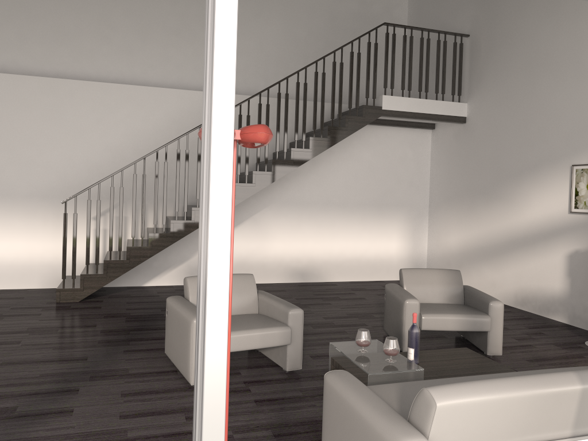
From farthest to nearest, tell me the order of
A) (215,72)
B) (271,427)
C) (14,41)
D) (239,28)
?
(239,28), (14,41), (271,427), (215,72)

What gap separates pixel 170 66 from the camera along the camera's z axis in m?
8.68

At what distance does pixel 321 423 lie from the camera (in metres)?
3.27

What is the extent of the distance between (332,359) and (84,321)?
313 cm

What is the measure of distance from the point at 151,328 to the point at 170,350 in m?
1.21

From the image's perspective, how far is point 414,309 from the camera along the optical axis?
4680mm

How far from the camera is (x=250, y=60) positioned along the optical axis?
29.8 ft

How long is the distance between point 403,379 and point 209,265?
8.14 ft

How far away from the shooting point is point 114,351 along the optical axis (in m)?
4.59

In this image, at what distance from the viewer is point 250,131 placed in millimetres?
2333

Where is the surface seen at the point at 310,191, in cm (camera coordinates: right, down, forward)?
(28, -15, 844)

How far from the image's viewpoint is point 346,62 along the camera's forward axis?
9647 millimetres

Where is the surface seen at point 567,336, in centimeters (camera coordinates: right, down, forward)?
(300, 149, 558)

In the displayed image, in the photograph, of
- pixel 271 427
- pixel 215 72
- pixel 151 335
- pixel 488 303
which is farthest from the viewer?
pixel 151 335

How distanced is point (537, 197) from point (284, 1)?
5555 mm

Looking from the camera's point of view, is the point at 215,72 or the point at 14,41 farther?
the point at 14,41

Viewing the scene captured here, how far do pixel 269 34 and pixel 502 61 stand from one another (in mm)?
4041

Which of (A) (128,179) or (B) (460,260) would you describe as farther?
(B) (460,260)

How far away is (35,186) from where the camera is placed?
7195 mm

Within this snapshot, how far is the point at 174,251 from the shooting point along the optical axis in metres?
7.80

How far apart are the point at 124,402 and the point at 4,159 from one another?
4.98 m

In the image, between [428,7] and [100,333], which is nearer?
[100,333]

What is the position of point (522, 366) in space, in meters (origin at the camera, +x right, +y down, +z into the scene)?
(2.03, 1.47, 4.52)
